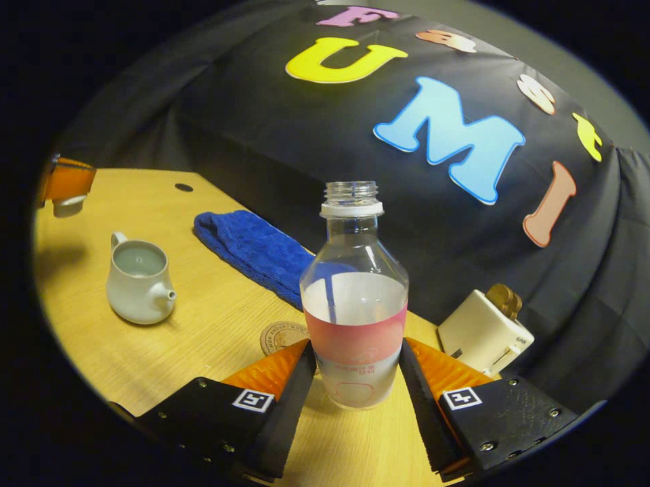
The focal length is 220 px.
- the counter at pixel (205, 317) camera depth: 21.0 centimeters
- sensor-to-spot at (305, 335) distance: 25.5 centimeters
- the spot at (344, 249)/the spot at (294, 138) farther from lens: the spot at (294, 138)
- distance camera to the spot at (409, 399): 19.5 centimeters
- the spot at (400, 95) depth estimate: 42.4 centimeters
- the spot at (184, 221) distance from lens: 39.1 centimeters
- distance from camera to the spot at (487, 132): 37.9 centimeters
